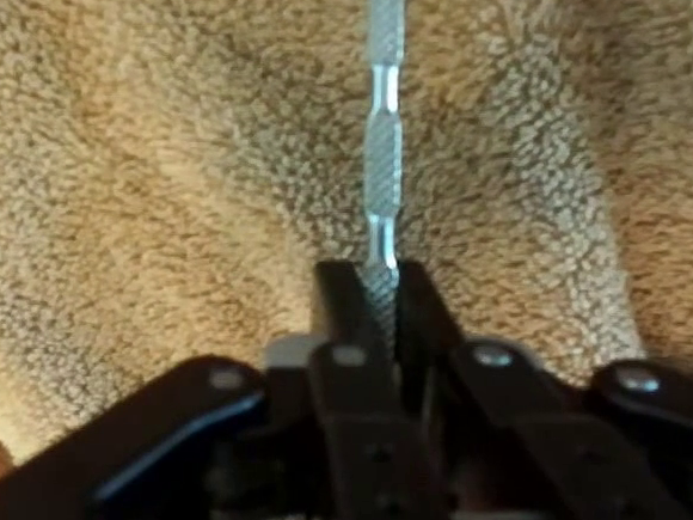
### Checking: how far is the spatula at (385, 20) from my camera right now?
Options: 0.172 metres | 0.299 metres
0.172 metres

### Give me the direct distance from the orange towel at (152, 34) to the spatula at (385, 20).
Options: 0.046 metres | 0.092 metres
0.046 metres

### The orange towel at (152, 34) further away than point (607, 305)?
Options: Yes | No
No

